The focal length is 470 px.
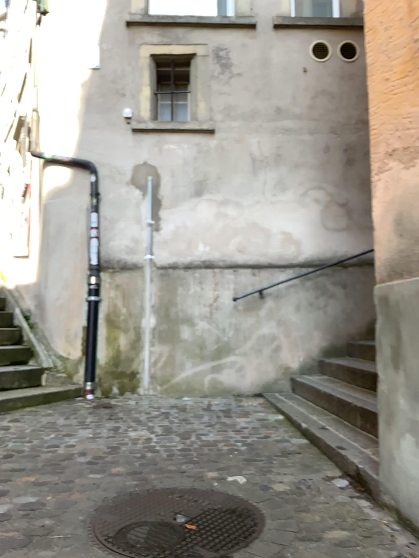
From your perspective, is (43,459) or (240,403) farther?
(240,403)

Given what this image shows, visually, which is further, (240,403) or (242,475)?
(240,403)

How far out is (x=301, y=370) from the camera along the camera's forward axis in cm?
464

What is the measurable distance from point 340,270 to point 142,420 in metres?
2.65

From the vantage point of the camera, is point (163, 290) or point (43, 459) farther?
point (163, 290)

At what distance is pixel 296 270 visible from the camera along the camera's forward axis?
16.2ft

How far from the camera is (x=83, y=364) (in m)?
4.64

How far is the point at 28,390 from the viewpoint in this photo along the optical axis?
13.5 ft

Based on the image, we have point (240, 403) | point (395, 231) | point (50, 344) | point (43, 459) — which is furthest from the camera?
point (50, 344)

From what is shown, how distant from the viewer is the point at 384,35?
6.76ft

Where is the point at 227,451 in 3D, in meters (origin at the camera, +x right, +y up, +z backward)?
(0.10, -1.04, -2.80)

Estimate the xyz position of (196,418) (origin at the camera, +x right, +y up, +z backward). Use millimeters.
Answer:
(-106, -1075, -3572)

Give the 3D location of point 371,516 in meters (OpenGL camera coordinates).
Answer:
(0.65, -0.97, -1.90)

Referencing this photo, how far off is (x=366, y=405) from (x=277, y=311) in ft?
6.13

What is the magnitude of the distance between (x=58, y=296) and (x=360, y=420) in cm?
323

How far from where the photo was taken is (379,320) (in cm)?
204

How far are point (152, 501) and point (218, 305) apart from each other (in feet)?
9.35

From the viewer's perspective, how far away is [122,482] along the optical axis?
91.3 inches

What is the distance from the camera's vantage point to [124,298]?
483cm

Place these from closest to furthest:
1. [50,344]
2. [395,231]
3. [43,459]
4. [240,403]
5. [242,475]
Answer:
[395,231] < [242,475] < [43,459] < [240,403] < [50,344]

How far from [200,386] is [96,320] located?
49.3 inches

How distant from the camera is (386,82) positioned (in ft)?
6.65

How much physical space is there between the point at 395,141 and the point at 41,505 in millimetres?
2182
